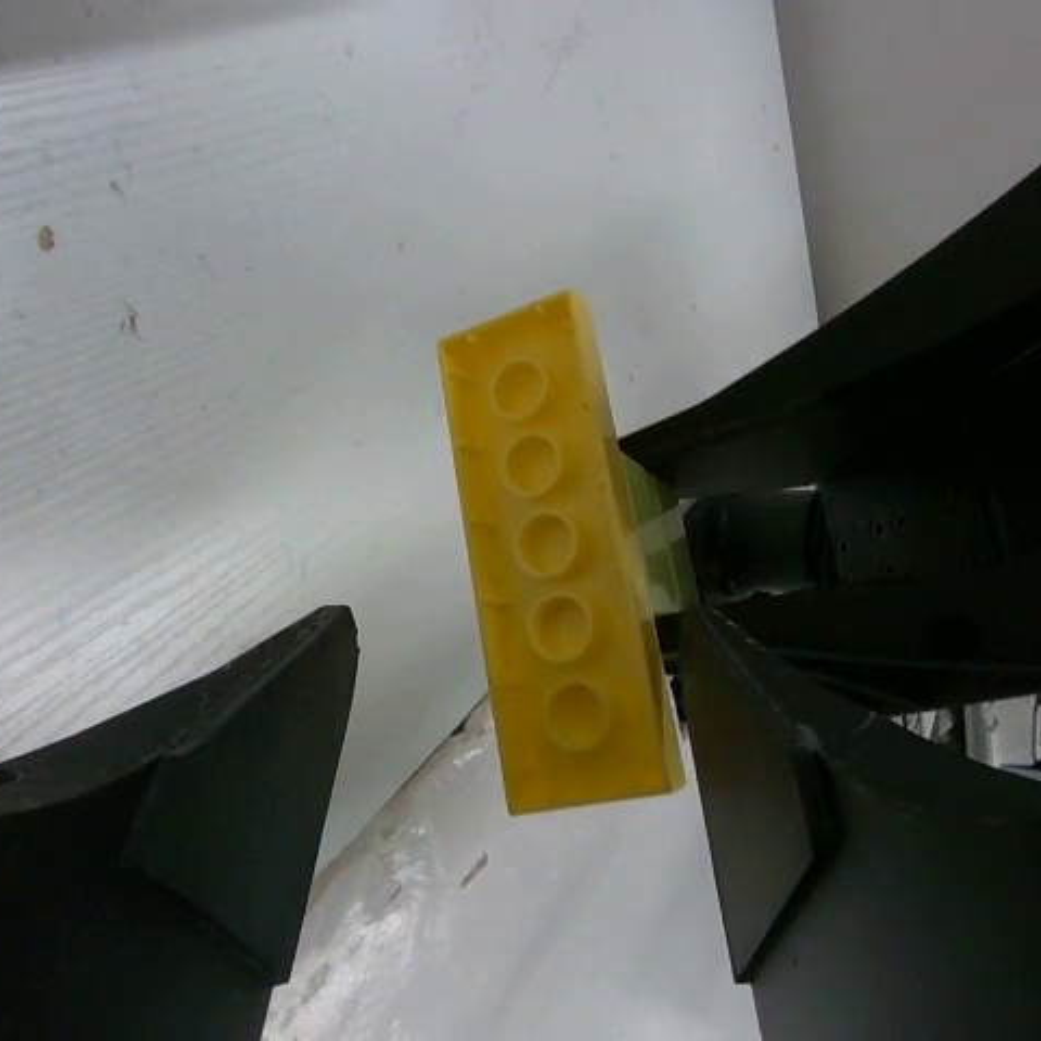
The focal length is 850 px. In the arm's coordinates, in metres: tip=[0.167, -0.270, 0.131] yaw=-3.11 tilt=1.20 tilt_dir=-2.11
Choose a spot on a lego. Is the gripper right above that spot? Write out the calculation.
Lego: at (584, 714)
Where the gripper would land: (472, 621)
Error right in the picture ~ 0.006 m
Error up in the picture ~ -0.016 m
Picture right, in the arm's axes = (cos(yaw), sin(yaw)) = (cos(-3.11), sin(-3.11)) = (-1.000, -0.032)
Picture up, in the arm's axes = (-sin(yaw), cos(yaw)) = (0.032, -1.000)
Move = error right * picture right + error up * picture up = 0.006 * (-1.000, -0.032) + (-0.016) * (0.032, -1.000) = (-0.007, 0.016) m
New position = tip + move = (0.167, -0.270) + (-0.007, 0.016) = (0.160, -0.254) m
Distance to move = sqrt((-0.007)**2 + 0.016**2) = 0.017 m
Lined up (within 0.02 m)? 0.017 < 0.02, so yes
